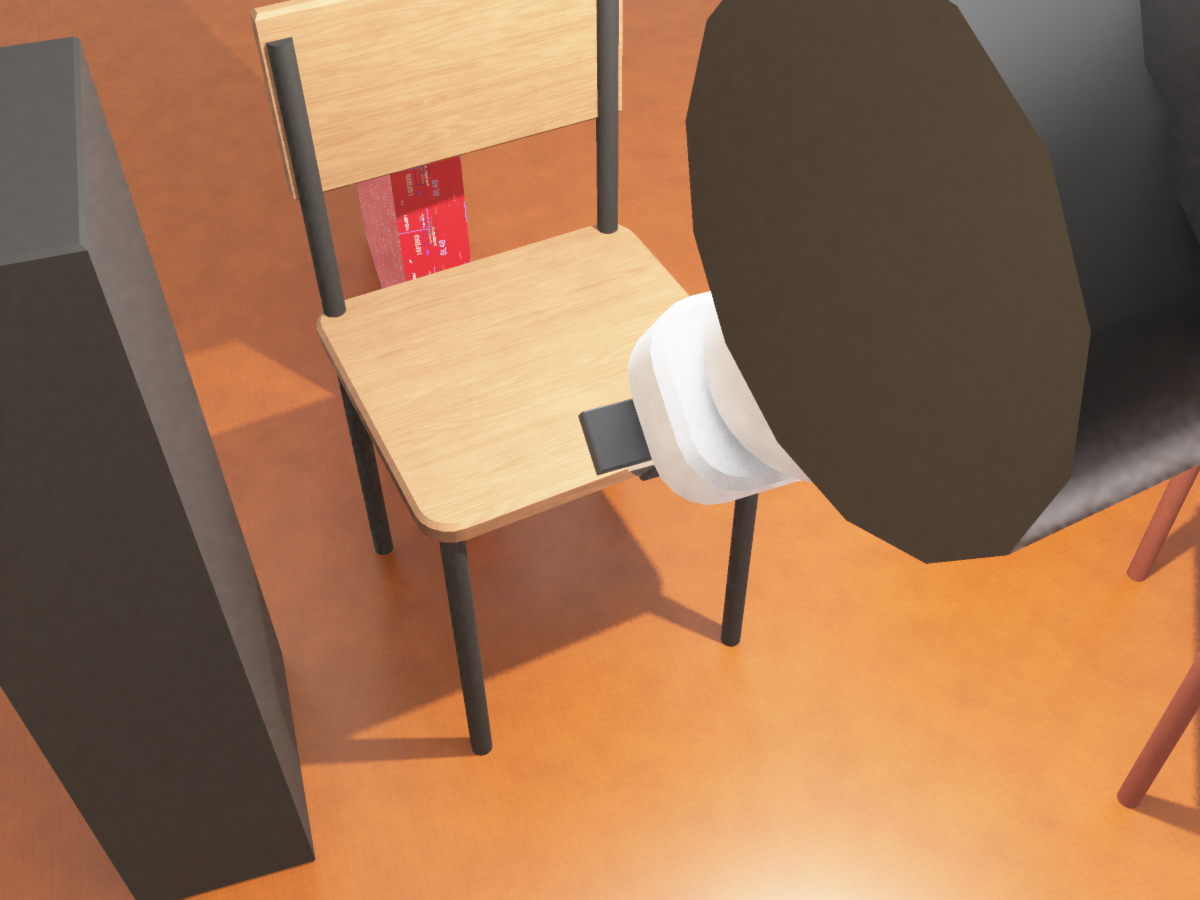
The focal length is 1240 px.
Does the spot at (567, 811) sit beyond the 4 feet mark from the camera?
A) No
B) Yes
B) Yes

distance camera the spot at (786, 487)
A) 3 feet
B) 6 feet
C) 14 feet
D) 29 feet
B) 6 feet

distance camera the spot at (346, 87)
A) 4 feet
B) 9 feet
A) 4 feet

Is the spot at (769, 149) nearer than 2 feet to the camera or not?
A) No
B) Yes
B) Yes

Distance of the spot at (1156, 551) from the lens?
A) 11 feet
B) 6 feet
B) 6 feet

